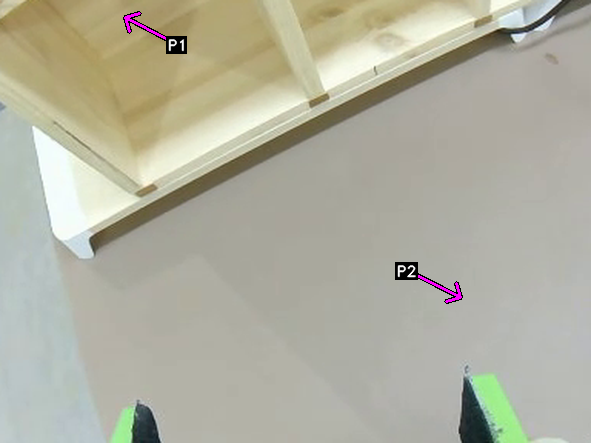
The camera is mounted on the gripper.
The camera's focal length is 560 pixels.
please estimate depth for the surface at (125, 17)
55.8 centimeters
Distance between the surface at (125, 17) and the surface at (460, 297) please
44.8 centimeters
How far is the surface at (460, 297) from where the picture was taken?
50.0 centimeters
